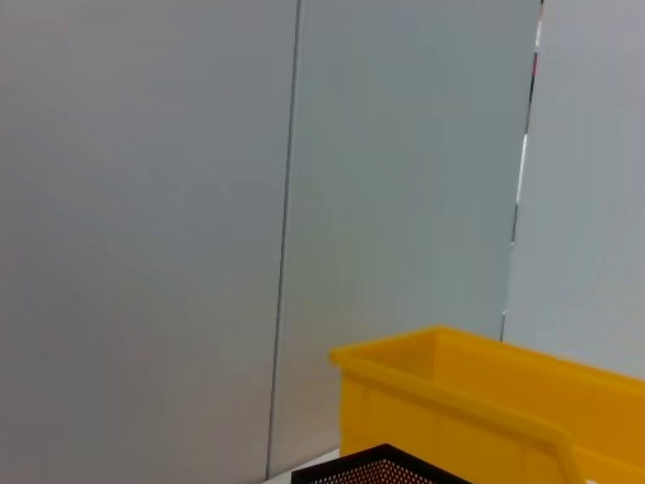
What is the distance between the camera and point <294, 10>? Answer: Approximately 21.6 in.
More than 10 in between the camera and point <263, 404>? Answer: Yes
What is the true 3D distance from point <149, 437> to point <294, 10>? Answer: About 12.1 in apart.
